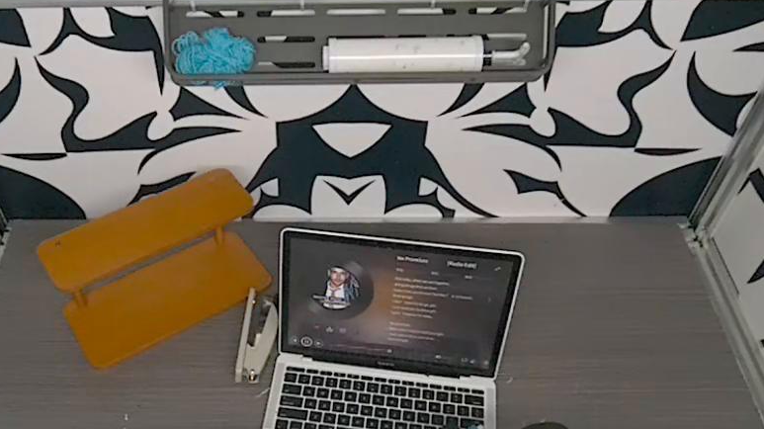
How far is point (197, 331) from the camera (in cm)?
108.4
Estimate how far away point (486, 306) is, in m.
0.956
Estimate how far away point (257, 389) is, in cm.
101.9
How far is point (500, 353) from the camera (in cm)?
99.9
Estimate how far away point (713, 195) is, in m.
1.197
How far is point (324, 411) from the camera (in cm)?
99.4
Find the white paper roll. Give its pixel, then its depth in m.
(447, 58), 0.915 m
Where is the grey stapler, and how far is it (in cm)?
(260, 322), 107.0 cm
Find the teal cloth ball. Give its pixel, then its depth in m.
(219, 54), 0.921 m
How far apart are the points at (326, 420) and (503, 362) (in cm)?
24.9
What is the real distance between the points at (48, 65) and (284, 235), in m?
0.419
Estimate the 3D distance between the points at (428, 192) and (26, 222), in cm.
66.1
